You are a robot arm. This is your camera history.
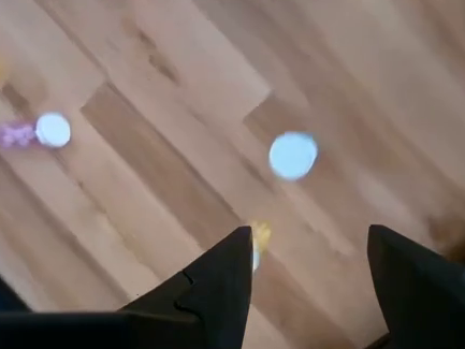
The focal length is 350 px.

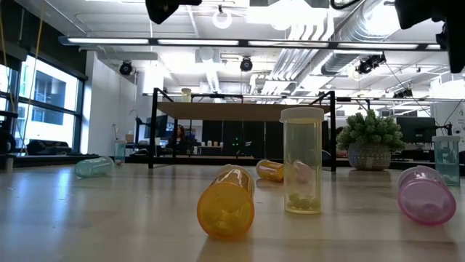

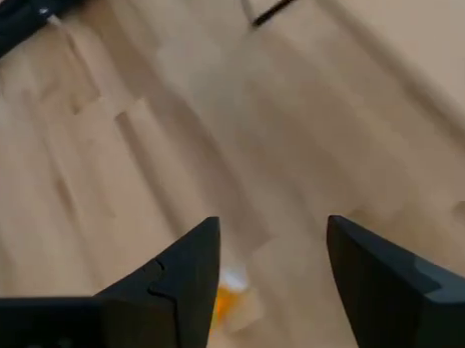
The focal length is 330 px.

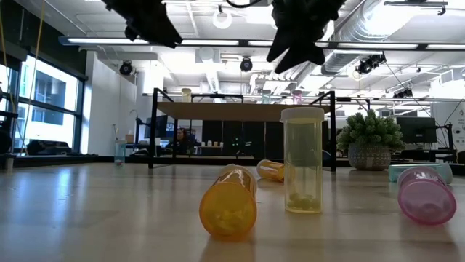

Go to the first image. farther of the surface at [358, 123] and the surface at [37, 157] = the surface at [37, 157]
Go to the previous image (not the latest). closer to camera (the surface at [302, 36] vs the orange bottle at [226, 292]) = the orange bottle at [226, 292]
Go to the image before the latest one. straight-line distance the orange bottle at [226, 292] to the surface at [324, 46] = 0.27 m
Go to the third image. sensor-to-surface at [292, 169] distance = 0.31 m
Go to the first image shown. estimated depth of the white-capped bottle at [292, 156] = 0.26 m
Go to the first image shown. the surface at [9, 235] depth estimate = 0.36 m
